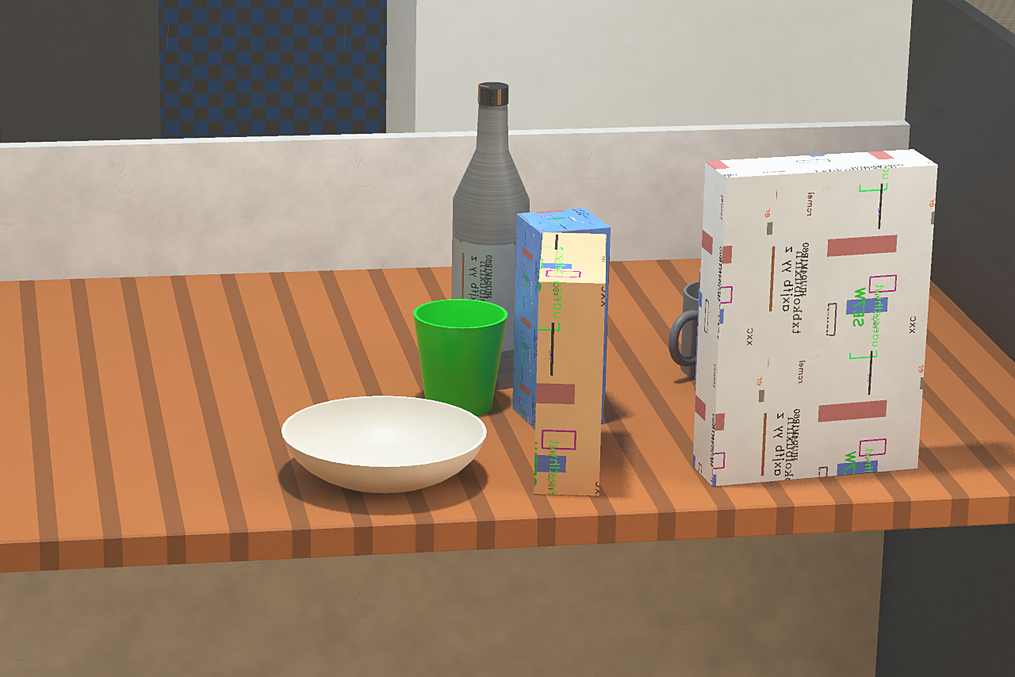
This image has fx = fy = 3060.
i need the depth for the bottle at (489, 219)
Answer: Roughly 2.98 m.
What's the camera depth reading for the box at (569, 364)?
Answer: That's 2.73 m.
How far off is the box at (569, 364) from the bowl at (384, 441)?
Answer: Close to 0.23 m.
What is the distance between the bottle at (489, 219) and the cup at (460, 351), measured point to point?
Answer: Roughly 0.14 m in a straight line.
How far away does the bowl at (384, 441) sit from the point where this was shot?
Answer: Depth: 2.86 m.
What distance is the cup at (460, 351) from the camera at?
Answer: 2.93 m from the camera.
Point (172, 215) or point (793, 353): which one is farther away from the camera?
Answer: Point (172, 215) is further.
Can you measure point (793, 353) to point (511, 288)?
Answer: Just about 0.35 m.
